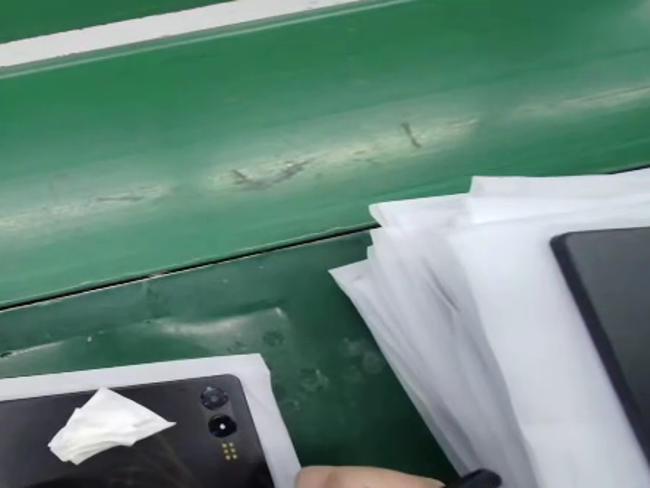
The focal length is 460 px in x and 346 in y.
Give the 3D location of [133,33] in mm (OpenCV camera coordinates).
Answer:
(-168, -271, 428)

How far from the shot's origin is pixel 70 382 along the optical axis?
248 mm

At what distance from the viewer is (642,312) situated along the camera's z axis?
281 millimetres

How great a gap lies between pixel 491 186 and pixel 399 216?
47 millimetres

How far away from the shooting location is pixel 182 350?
11.85 inches

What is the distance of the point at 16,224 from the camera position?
0.299m

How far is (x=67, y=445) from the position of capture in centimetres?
22.6

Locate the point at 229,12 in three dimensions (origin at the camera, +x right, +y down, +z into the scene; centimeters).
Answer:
(-8.7, -30.0, 47.7)

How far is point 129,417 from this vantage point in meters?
0.249

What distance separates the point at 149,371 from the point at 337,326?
0.133 meters

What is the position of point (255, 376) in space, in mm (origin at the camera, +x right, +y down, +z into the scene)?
(-39, 109, 304)

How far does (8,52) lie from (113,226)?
0.871 ft

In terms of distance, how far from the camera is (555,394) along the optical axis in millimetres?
267

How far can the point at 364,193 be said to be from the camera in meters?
0.416

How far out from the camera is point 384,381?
351 millimetres

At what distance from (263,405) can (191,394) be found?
44 millimetres

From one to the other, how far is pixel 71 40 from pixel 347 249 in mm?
358

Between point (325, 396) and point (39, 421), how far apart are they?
0.594 ft
